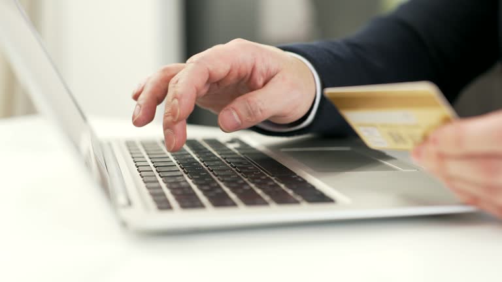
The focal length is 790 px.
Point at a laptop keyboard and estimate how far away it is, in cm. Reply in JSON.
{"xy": [218, 176], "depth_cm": 47.1}
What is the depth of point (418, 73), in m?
0.722
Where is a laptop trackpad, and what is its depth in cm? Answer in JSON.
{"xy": [336, 160], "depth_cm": 54.0}
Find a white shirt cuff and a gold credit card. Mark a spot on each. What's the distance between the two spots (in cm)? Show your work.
White shirt cuff: pixel (313, 109), depth ≈ 57.6 cm
Gold credit card: pixel (392, 111), depth ≈ 41.1 cm
Gap in the image plane ≈ 2.9 cm
Depth gap = 57.6 − 41.1 = 16.5 cm
Total distance = √(gap in the image plane² + depth gap²) = √(2.9² + 16.5²) = 16.8 cm
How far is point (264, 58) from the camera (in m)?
0.527
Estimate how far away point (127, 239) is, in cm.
39.8
